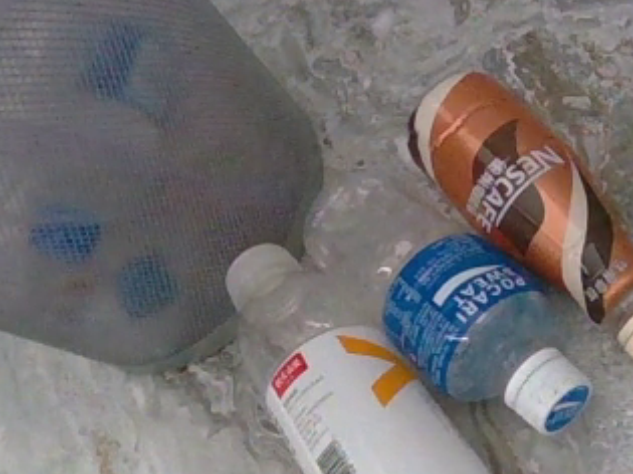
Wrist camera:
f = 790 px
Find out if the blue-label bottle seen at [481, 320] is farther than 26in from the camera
No.
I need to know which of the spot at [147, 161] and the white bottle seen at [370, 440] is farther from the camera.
The spot at [147, 161].
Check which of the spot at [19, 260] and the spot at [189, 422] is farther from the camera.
The spot at [189, 422].
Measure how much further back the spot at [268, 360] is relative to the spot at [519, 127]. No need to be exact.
3in.
